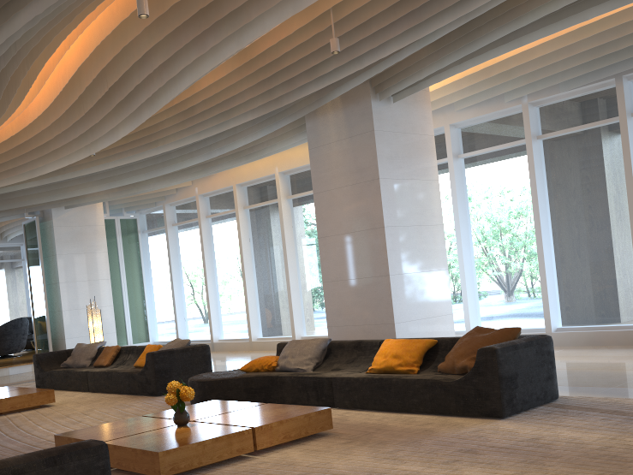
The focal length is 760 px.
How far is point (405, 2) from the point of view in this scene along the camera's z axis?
729 cm

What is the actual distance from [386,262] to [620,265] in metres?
3.24

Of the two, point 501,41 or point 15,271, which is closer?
point 501,41

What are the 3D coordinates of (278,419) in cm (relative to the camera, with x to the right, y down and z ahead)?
(-29, 138, 568)

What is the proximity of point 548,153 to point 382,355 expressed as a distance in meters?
5.18

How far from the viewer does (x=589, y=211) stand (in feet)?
34.7

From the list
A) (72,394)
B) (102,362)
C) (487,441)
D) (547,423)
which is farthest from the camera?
(102,362)

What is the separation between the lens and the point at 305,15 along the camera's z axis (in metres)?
8.01

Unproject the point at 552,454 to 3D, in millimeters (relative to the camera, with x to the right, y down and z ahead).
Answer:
(1474, 1351, 4676)

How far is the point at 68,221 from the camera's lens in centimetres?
1704

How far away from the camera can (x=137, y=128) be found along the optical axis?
458 inches

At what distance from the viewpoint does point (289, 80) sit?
930cm

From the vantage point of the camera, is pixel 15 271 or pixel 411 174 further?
pixel 15 271

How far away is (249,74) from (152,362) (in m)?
3.80

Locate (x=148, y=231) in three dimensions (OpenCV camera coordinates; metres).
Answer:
(-4.15, -0.14, 18.78)

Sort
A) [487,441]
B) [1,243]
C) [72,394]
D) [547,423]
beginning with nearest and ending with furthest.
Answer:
[487,441] < [547,423] < [72,394] < [1,243]

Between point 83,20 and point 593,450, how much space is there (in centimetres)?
616

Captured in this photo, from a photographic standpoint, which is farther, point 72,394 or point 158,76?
point 72,394

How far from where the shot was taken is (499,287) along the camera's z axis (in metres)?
11.7

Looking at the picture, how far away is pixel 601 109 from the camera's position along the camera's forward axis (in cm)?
1045

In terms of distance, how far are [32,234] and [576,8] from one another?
13.3 meters

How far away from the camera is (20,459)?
3.28 m

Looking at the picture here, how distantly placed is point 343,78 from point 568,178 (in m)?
3.74
